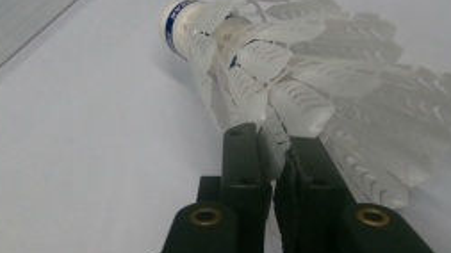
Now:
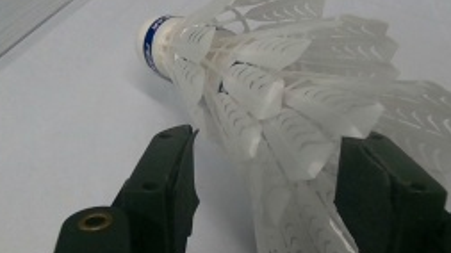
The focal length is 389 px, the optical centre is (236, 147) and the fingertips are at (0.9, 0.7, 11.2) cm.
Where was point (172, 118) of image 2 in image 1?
[189, 96]
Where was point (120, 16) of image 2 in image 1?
out of view
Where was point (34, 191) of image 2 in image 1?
[73, 160]
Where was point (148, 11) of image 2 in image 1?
out of view
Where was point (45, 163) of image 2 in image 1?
[82, 135]
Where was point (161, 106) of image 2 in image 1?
[180, 84]
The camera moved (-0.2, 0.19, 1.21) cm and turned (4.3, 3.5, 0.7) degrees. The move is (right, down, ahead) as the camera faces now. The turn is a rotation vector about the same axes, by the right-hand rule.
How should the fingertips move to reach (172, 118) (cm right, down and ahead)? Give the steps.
Match in image 1: (189, 96)
Lens distortion: small
Without the rotation = (189, 96) rotated by (-4.3, -3.5, -0.7) degrees = (165, 126)
Parallax in y = 126 - 118 = 8 px, too small to triangulate
Depth ~ 16.3 cm
Right of the camera = (x - centre x) * depth / focal length = (172 - 236) * 16.3 / 389 = -2.7 cm
Down from the camera = (y - centre y) * depth / focal length = (118 - 147) * 16.3 / 389 = -1.2 cm
Offset = (right, down, depth) - fingertips = (-2.7, -1.2, 16.3) - (0.9, 0.7, 11.2) = (-3.6, -1.9, 5.1) cm
Between the fingers? no
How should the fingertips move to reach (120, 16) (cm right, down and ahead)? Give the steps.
Match in image 1: out of view, so can't triangulate
Depth ~ 20.9 cm
Right of the camera = (x - centre x) * depth / focal length = (120 - 236) * 20.9 / 389 = -6.2 cm
Down from the camera = (y - centre y) * depth / focal length = (16 - 147) * 20.9 / 389 = -7.0 cm
Offset = (right, down, depth) - fingertips = (-6.2, -7.0, 20.9) - (0.9, 0.7, 11.2) = (-7.1, -7.7, 9.7) cm
Between the fingers? no
